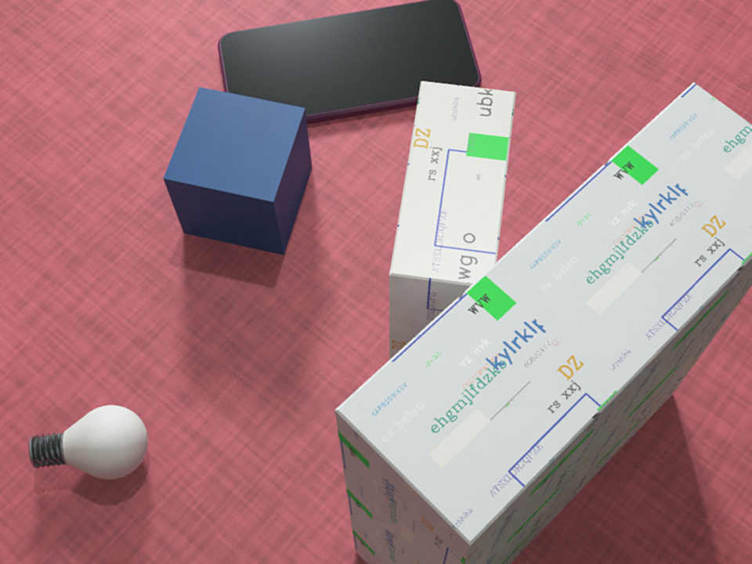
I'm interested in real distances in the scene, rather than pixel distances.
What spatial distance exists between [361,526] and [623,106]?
1.059ft

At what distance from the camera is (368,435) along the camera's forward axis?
1.038 ft

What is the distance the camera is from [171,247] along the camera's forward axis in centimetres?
59.0

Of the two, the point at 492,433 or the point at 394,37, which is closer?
the point at 492,433

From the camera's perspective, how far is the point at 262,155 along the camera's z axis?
1.789 feet

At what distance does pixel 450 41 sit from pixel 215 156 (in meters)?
0.18

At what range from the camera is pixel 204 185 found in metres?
0.54

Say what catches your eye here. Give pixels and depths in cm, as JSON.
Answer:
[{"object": "phone", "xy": [352, 59], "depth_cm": 63.7}]

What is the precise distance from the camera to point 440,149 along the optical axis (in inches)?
16.19

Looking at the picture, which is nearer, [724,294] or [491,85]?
[724,294]

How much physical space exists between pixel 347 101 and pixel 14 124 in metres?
0.20

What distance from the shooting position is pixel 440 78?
2.065 ft

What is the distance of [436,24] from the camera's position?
0.65 m

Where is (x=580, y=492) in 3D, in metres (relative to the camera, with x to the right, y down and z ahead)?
(0.104, 0.107, 0.526)

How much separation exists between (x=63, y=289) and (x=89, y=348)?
0.132 ft

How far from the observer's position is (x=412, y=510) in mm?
333

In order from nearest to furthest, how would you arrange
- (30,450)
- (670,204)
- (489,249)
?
(670,204)
(489,249)
(30,450)

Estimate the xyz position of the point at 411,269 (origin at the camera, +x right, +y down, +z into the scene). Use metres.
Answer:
(0.013, -0.005, 0.388)
